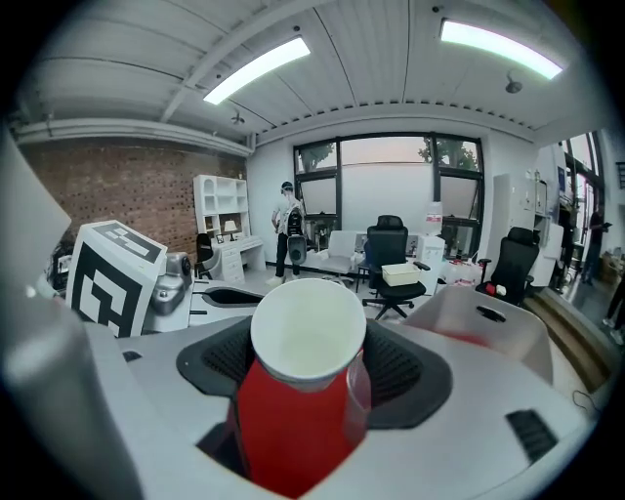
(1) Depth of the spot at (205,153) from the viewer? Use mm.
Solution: 2091 mm
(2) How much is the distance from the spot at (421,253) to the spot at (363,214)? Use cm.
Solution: 118.9 cm
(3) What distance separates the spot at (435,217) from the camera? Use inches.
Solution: 62.3 in
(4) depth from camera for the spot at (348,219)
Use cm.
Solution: 267.7 cm
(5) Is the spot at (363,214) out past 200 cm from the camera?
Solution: yes
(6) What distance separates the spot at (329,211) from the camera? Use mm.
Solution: 2829 mm
